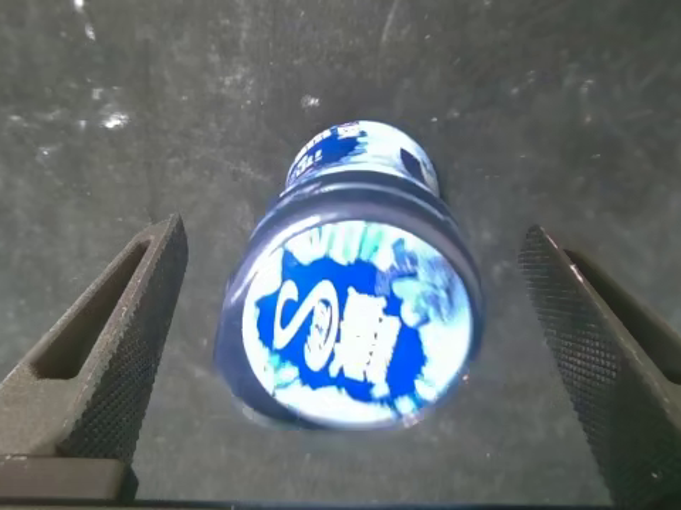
Q1. What depth does the camera see the spot at pixel (558, 20) at? Answer in a sentence.
A1. It's roughly 12.6 cm from the lens.

Q2. Please verify whether the lens is less than 4 cm from the blue-and-white bottle at (356, 319). Answer yes or no.
A2. no

Q3. I'd like the distance from the camera to the spot at pixel (302, 91). Answer in a sentence.
A3. It's 13.7 cm away.

Q4. Please report the distance between the lens and the spot at pixel (477, 251). Tell me briefly.
A4. 15.6 cm or so.

Q5. Less than 5 cm from the camera: is that where the spot at pixel (385, 145) is? Answer yes or no.
A5. no

Q6. Out of the spot at pixel (383, 91) and the spot at pixel (70, 479), which one is the farther away? Answer in a sentence.
A6. My answer is the spot at pixel (383, 91).

